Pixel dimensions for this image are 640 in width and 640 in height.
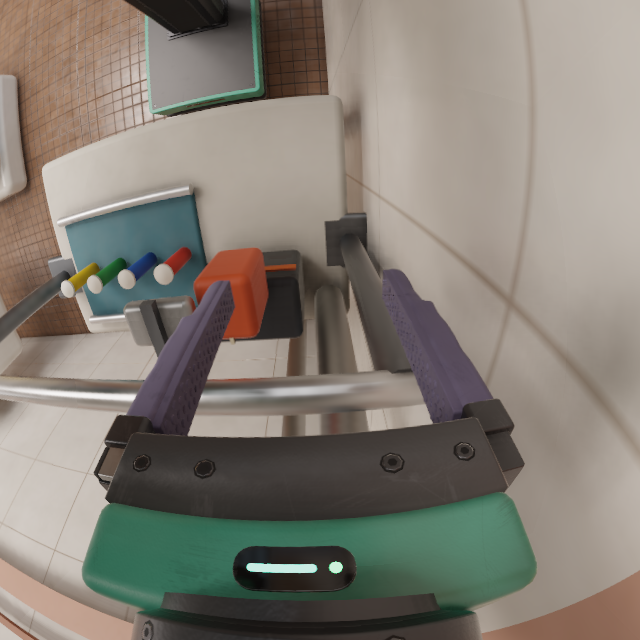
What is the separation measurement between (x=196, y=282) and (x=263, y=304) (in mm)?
88

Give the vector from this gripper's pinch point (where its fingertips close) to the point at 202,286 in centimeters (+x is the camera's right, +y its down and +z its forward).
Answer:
(-10.5, -1.5, 11.9)

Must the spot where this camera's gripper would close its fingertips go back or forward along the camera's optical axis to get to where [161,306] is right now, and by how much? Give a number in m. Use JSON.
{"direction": "forward", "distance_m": 0.104}

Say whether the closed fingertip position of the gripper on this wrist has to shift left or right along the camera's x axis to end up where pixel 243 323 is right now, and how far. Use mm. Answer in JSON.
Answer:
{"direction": "left", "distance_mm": 69}

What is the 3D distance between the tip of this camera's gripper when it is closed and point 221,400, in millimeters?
100

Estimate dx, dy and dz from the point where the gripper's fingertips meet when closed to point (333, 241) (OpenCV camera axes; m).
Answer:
(0.030, -0.114, 0.349)

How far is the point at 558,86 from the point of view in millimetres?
64

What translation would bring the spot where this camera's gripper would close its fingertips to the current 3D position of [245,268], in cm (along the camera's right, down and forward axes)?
(-6.6, -3.4, 13.5)

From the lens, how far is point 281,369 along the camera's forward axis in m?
1.199

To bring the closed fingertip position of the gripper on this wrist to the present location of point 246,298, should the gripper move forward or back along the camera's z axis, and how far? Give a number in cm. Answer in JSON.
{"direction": "forward", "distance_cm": 12.8}

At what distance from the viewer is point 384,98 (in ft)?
0.931

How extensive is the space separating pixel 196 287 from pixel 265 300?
0.320ft

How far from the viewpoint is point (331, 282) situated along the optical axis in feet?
1.818

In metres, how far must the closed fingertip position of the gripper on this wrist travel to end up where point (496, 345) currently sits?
0.103

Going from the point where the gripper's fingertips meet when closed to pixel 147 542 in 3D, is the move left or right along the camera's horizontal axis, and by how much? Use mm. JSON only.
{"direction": "left", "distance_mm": 23}

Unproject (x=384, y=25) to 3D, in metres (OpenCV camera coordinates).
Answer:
(0.067, -0.306, 0.221)

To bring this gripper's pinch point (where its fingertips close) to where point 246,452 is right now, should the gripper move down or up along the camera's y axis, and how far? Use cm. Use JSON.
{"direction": "down", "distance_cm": 4.4}

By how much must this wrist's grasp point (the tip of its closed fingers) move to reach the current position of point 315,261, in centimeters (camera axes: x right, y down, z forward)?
(-0.1, -8.3, 36.6)

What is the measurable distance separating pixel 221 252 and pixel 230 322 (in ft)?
0.324

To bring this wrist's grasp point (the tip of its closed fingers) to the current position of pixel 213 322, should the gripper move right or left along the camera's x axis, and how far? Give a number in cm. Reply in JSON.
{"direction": "left", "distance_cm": 3.9}
